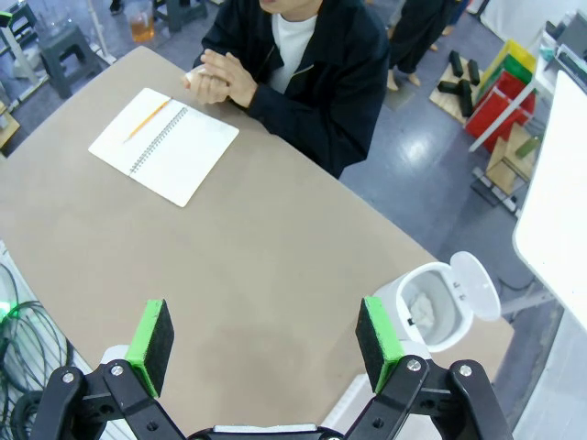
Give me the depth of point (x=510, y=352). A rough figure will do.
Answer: It's roughly 150 centimetres from the lens.
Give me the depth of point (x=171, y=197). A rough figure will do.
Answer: It's roughly 62 centimetres from the lens.
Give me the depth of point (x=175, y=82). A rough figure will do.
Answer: It's roughly 73 centimetres from the lens.
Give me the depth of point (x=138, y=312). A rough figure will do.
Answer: It's roughly 54 centimetres from the lens.
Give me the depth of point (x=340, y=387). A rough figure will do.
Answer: It's roughly 54 centimetres from the lens.
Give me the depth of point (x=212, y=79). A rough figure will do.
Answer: It's roughly 59 centimetres from the lens.
